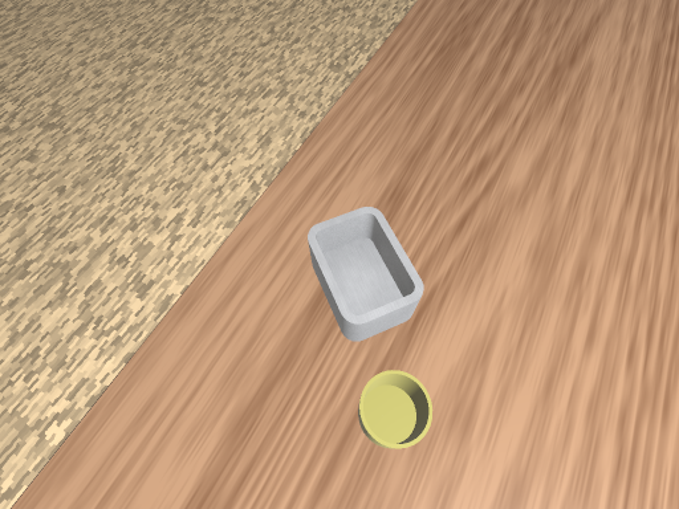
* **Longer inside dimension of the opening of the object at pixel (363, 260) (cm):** 9.2 cm
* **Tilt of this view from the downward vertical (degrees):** 28 degrees
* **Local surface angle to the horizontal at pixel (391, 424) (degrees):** 0 degrees
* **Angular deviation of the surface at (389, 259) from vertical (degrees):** 2 degrees
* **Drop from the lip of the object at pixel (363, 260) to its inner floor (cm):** 4.7 cm
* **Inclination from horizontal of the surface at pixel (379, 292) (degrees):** 0 degrees
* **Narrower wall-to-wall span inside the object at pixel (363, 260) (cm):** 6.2 cm
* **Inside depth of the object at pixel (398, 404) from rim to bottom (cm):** 5.1 cm
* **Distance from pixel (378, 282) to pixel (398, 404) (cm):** 11.5 cm
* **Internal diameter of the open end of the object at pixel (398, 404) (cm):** 4.9 cm
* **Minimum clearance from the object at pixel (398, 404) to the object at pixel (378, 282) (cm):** 4.1 cm
